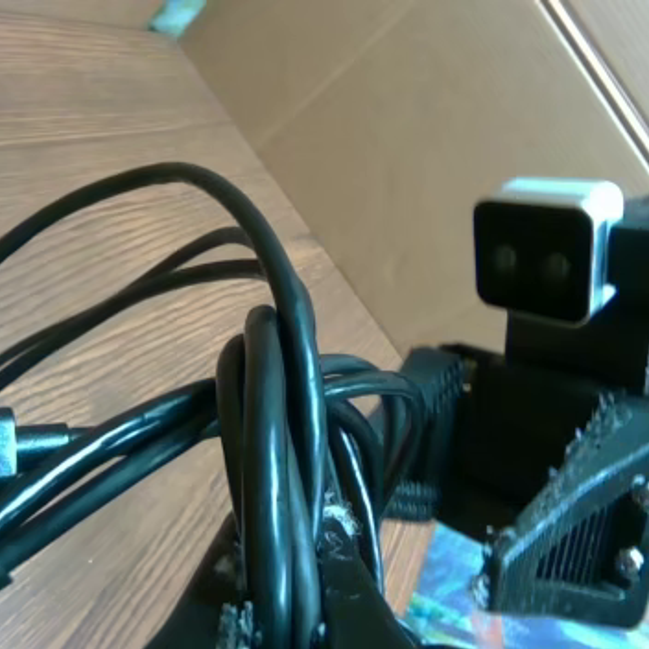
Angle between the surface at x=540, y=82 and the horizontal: 89°
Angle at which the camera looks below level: 30°
